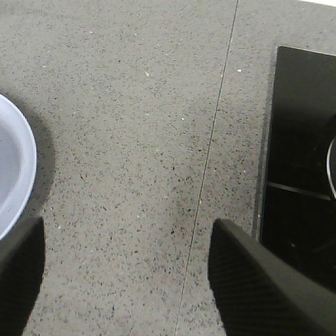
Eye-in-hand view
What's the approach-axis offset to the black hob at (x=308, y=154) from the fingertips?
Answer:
Something like 24.3cm.
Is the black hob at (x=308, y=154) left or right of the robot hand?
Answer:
Right for the black hob at (x=308, y=154).
